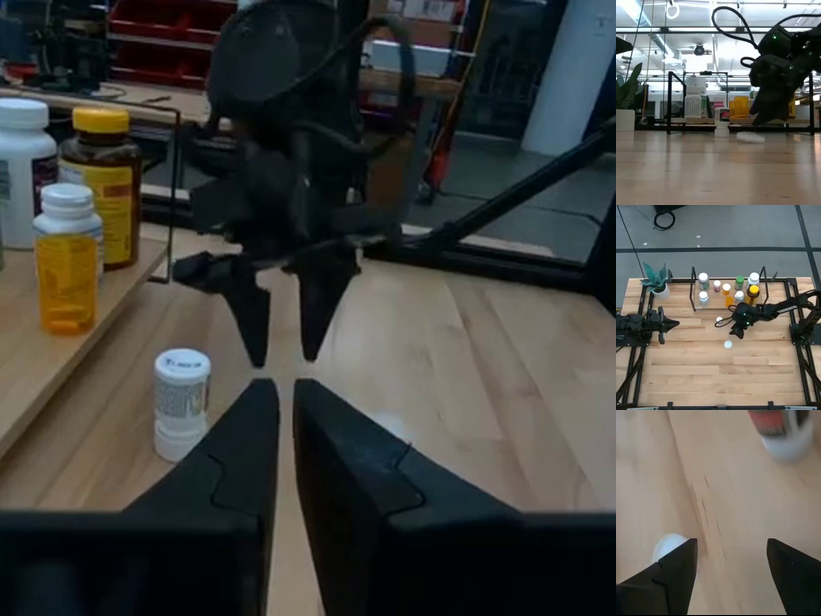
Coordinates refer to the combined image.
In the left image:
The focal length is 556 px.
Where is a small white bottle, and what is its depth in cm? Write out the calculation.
Location: (181, 398)
Opposite edges: (154, 405), (206, 405)
Size in the image = 206 - 154 = 52 px
Real size ≈ 3.2 cm
Depth = focal length × real size / size in the image = 556 × 3.2 / 52 = 34.2 cm
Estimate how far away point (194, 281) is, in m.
0.447
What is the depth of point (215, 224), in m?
0.370
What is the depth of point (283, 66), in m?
0.334
